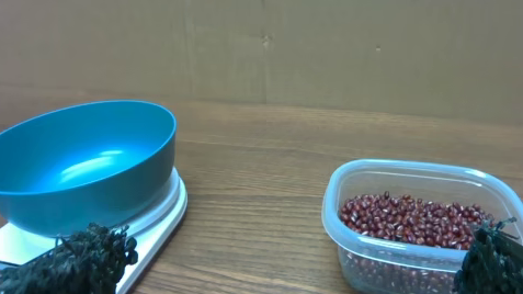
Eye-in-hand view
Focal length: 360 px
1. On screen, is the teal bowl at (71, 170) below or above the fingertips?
above
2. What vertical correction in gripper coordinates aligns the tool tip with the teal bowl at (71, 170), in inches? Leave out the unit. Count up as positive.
-5.5
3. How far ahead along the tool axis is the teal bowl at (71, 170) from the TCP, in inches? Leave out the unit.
9.7
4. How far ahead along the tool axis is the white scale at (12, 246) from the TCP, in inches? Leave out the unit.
6.4
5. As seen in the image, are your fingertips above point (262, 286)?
yes
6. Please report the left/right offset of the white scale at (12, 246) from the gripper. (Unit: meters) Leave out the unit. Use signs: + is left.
0.254
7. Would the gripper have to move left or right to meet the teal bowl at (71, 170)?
left
